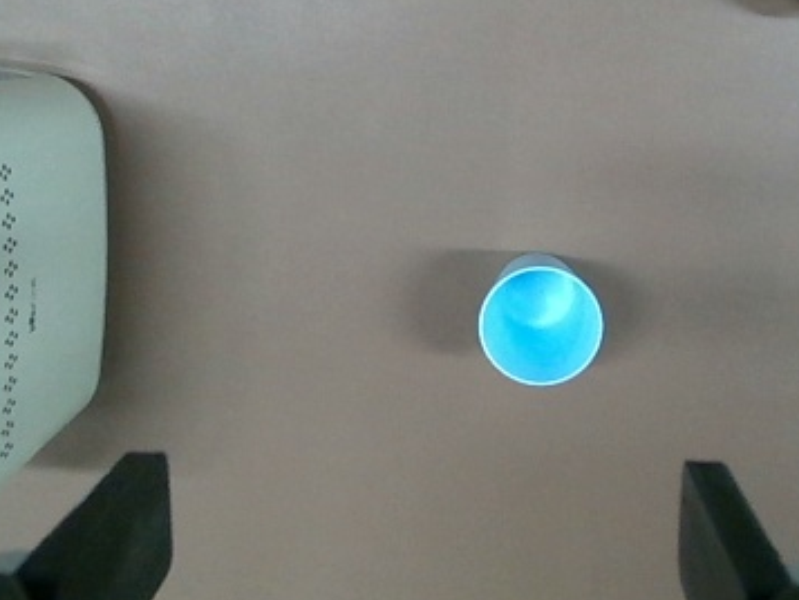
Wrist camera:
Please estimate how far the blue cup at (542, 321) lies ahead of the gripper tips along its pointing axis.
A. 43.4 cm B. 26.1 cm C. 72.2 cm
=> A. 43.4 cm
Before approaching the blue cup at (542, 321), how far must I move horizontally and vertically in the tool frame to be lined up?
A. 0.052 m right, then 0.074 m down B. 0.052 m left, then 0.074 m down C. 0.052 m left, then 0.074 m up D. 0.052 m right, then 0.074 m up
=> A. 0.052 m right, then 0.074 m down
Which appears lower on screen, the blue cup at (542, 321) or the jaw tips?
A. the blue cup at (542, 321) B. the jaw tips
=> B. the jaw tips
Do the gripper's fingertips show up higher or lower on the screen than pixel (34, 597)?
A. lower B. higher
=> B. higher
